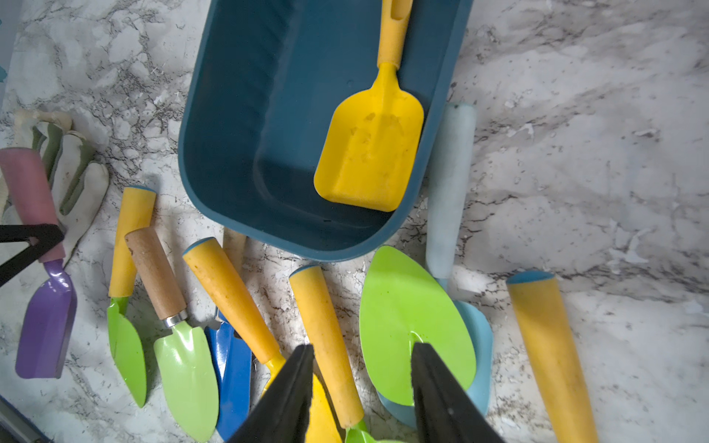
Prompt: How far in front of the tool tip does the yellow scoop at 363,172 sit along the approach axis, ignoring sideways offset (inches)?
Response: 4.5

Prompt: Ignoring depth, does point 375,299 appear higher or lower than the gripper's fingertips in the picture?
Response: higher

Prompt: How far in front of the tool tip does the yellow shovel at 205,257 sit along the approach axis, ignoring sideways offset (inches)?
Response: 3.5

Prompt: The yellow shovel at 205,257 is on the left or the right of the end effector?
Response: left

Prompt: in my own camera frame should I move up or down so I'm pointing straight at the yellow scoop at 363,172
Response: up

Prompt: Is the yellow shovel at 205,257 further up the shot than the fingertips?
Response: yes

